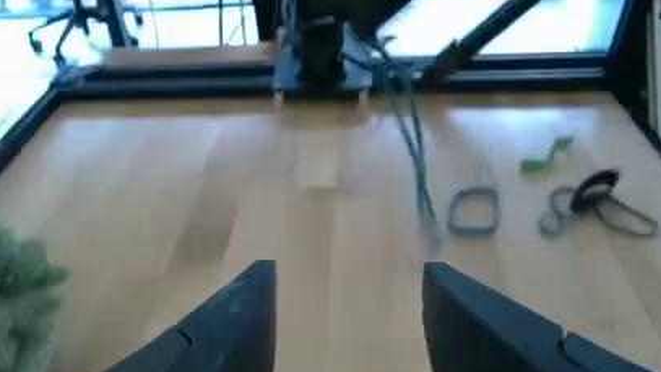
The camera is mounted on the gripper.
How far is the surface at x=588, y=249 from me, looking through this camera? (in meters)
About 0.456 meters from the camera.
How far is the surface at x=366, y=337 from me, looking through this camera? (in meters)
About 0.390 meters from the camera.
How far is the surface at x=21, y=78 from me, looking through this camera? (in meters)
About 2.884 meters from the camera.
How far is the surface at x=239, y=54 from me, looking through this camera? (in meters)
About 0.765 meters from the camera.
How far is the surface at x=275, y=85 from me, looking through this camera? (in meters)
About 0.665 meters from the camera.
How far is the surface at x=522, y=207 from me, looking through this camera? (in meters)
About 0.502 meters from the camera.
